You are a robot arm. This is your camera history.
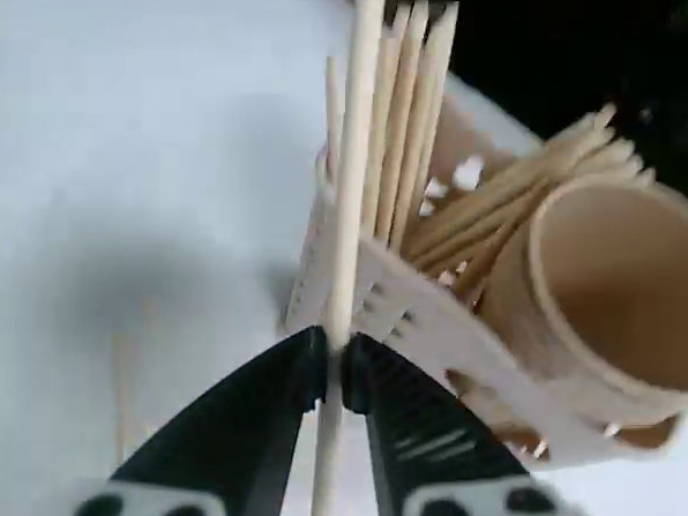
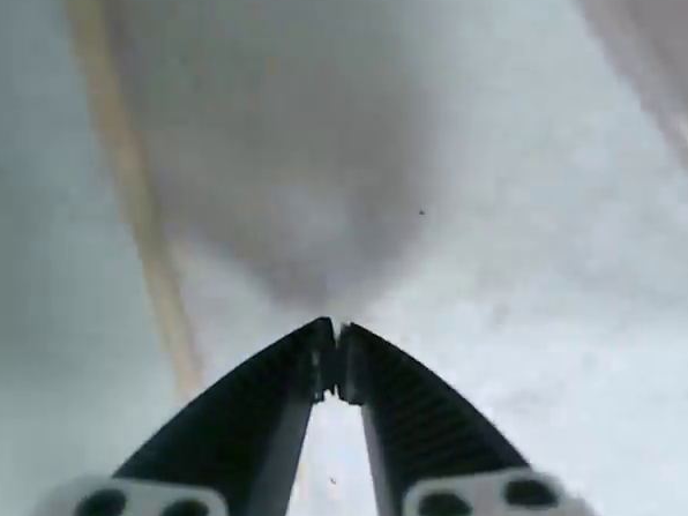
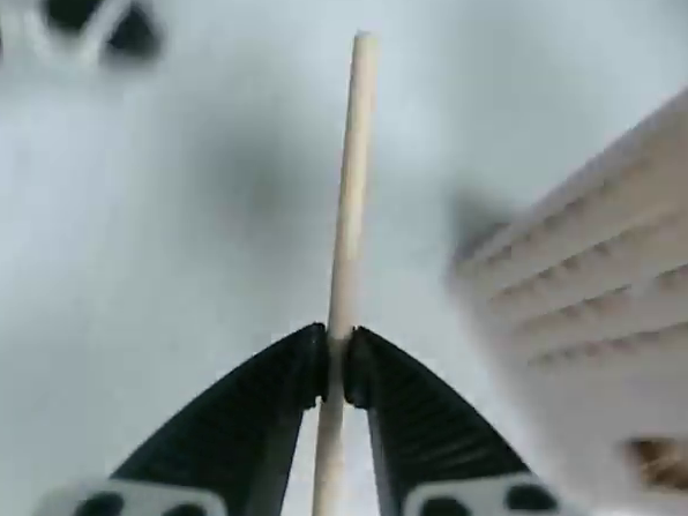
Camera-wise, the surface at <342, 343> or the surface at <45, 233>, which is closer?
The surface at <342, 343>.
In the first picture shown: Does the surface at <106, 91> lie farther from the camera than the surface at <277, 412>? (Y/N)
Y.
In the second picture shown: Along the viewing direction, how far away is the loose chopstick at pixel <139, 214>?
0.135 metres.
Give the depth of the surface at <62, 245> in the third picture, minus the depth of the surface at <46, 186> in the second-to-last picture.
0.099 metres.
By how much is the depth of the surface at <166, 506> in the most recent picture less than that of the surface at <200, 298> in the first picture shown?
0.238 metres.
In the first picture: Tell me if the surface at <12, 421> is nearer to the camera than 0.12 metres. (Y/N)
N.
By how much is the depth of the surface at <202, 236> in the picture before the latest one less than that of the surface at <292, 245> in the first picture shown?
0.206 metres.
